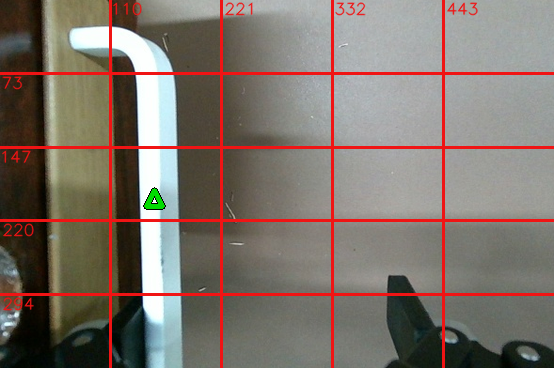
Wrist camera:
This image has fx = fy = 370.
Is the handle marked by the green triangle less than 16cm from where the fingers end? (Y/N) Y.
